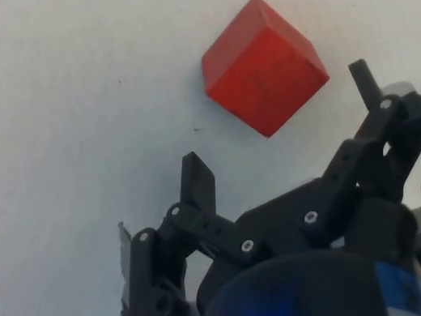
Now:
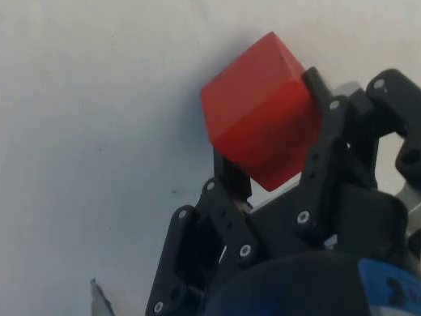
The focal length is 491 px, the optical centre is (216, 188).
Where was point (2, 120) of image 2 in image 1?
[24, 51]
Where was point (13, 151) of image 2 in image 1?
[36, 84]
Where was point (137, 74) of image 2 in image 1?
[151, 0]
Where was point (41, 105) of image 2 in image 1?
[60, 35]
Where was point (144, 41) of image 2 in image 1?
out of view
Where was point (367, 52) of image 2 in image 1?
out of view
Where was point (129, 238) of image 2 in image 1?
[154, 179]
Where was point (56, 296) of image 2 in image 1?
[87, 238]
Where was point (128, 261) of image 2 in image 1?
[154, 204]
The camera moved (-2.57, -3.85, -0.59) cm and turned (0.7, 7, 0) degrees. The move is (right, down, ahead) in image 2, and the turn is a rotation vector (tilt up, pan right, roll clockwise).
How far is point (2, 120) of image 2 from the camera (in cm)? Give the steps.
In image 1: (24, 51)
Lens distortion: small
Corrected for the turn = (24, 51) rotated by (-0.7, -7, 0) degrees = (-48, 50)
Disparity in y = 50 - 120 = -70 px
Pixels from centre = 50 - 188 = -138 px
Depth = (focal length * move down - pixels from centre * move ahead) / disparity = (491 * (-3.85) - (-138) * (-0.59)) / (-70) = (-1890.35 - 81.42) / (-70) = -1971.77 / (-70) = 28.2 cm
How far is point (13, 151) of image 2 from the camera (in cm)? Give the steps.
In image 1: (36, 84)
Lens distortion: small
Corrected for the turn = (36, 84) rotated by (-0.7, -7, 0) degrees = (-35, 85)
Disparity in y = 85 - 151 = -66 px
Pixels from centre = 85 - 188 = -103 px
Depth = (focal length * move down - pixels from centre * move ahead) / disparity = (491 * (-3.85) - (-103) * (-0.59)) / (-66) = (-1890.35 - 60.77) / (-66) = -1951.12 / (-66) = 29.6 cm
